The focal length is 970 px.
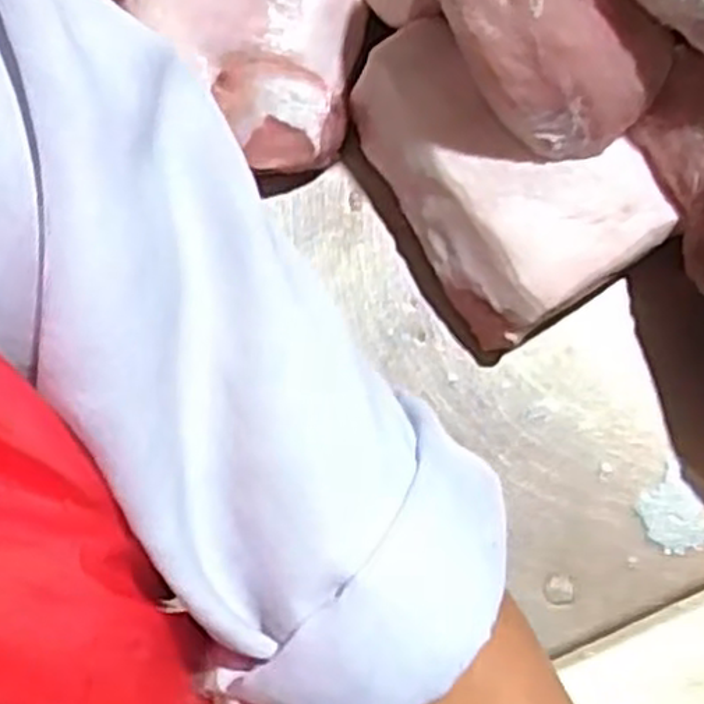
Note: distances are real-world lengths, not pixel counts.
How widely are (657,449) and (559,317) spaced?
9.7cm

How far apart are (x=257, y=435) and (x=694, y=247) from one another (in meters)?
0.37

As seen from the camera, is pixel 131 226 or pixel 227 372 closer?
pixel 131 226

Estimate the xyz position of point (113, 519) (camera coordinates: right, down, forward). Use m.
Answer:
(-0.063, 0.044, 0.261)

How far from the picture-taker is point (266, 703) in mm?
300

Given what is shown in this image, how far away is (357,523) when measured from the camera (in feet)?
0.93

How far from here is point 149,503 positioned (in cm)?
25.7

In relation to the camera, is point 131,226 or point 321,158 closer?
point 131,226

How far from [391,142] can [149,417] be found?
1.156ft

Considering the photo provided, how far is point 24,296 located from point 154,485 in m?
0.06

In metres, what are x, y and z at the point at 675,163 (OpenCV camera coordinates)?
(0.177, -0.103, 0.520)

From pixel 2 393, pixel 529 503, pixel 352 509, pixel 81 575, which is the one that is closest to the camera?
pixel 2 393

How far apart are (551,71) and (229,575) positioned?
0.31 meters

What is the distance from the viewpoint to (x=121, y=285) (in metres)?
0.23

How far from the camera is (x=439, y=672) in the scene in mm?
284

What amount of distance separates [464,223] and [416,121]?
0.06 meters

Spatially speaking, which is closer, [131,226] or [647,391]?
[131,226]

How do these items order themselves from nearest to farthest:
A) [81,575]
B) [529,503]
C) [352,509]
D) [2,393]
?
[2,393] < [81,575] < [352,509] < [529,503]

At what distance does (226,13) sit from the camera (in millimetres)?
548

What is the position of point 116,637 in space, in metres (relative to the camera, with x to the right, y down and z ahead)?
(-0.064, 0.078, 0.273)

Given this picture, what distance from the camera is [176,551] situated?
0.876 feet

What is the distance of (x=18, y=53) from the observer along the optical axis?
0.676 feet

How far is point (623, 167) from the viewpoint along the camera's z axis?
0.53 meters
